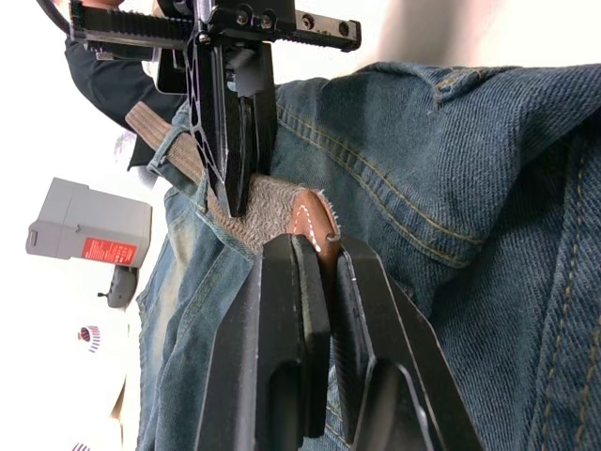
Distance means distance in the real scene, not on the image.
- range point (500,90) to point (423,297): 7 centimetres.
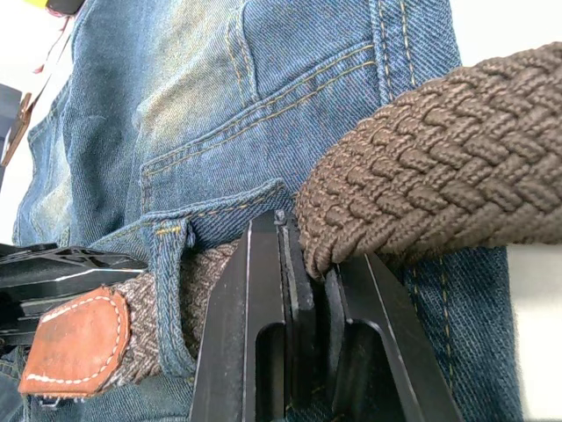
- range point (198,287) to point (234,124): 6 centimetres.
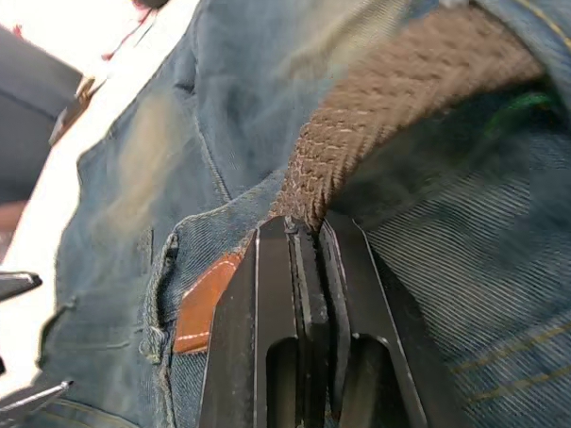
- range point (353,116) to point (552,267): 5 centimetres.
